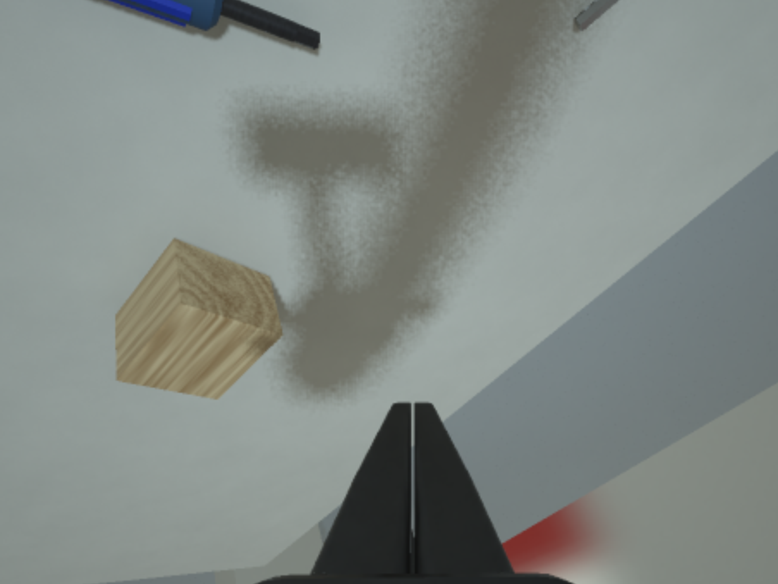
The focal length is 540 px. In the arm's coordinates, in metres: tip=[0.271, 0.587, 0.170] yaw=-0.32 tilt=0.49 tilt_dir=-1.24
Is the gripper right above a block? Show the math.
Block: pixel (195, 323)
Going straight down, the gripper lands at: (304, 108)
Offset right in the image ≈ -0.080 m
Offset up in the image ≈ -0.075 m
Image right, in the arm's axes = (cos(yaw), sin(yaw)) = (cos(-0.32), sin(-0.32)) = (0.949, -0.315)
Image up, in the arm's axes = (-sin(yaw), cos(yaw)) = (0.315, 0.949)
Move = offset right × image right + offset up × image up = -0.080 × (0.949, -0.315) + (-0.075) × (0.315, 0.949) = (-0.100, -0.046) m
Goal = tip + move = (0.271, 0.587) + (-0.100, -0.046) = (0.171, 0.541) m
Distance to move = √((-0.100)² + (-0.046)²) = 0.110 m
Lined up (within 0.02 m)? 0.110 ≥ 0.02, so no
